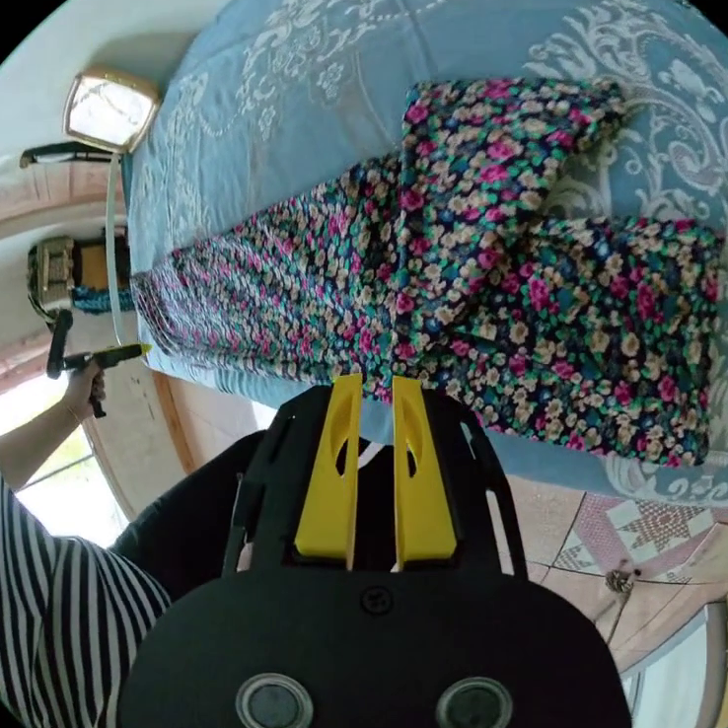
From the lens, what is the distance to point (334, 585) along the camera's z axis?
1.70 inches

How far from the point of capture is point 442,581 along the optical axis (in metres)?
0.043

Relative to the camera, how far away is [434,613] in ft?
0.123

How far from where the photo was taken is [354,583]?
0.044m

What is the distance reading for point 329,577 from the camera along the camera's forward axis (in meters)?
0.045
